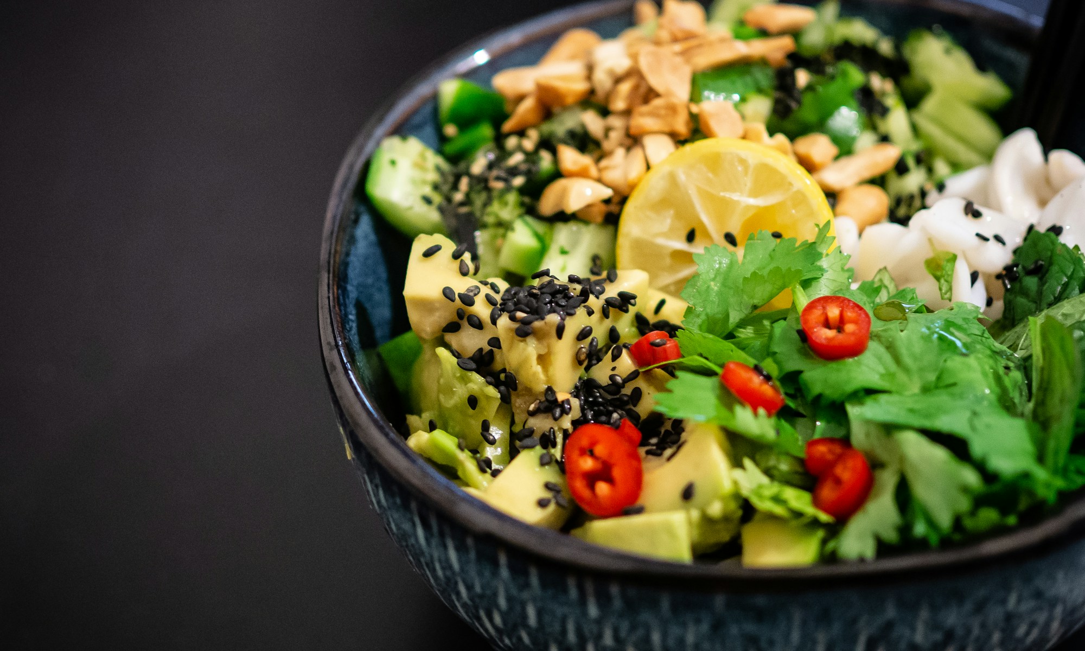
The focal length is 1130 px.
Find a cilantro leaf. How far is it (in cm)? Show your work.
Pixel: (744, 280)
Edges: (685, 310), (817, 244)
Size in pixels = √((817 − 685)² + (310 − 244)²) = 148 px
Actual size ≈ 3.1 cm
Distance = focal length × actual size ÷ size in pixels = 1130 × 3.1 ÷ 148 = 23.7 cm
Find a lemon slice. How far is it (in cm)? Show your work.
Pixel: (714, 205)
Edges: (618, 237), (809, 177)
Size in pixels = √((809 − 618)² + (237 − 177)²) = 200 px
Actual size ≈ 4.8 cm
Distance = focal length × actual size ÷ size in pixels = 1130 × 4.8 ÷ 200 = 27.1 cm
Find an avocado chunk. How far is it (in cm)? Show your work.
Pixel: (695, 486)
Edges: (682, 434), (717, 546)
Size in pixels = √((717 − 682)² + (546 − 434)²) = 117 px
Actual size ≈ 2.1 cm
Distance = focal length × actual size ÷ size in pixels = 1130 × 2.1 ÷ 117 = 20.3 cm
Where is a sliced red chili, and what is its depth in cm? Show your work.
Pixel: (602, 470)
Edges: (586, 425), (618, 514)
Size in pixels = √((618 − 586)² + (514 − 425)²) = 95 px
Actual size ≈ 1.8 cm
Distance = focal length × actual size ÷ size in pixels = 1130 × 1.8 ÷ 95 = 21.4 cm
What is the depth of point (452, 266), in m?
0.247
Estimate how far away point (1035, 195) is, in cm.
28.8
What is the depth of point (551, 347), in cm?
23.4
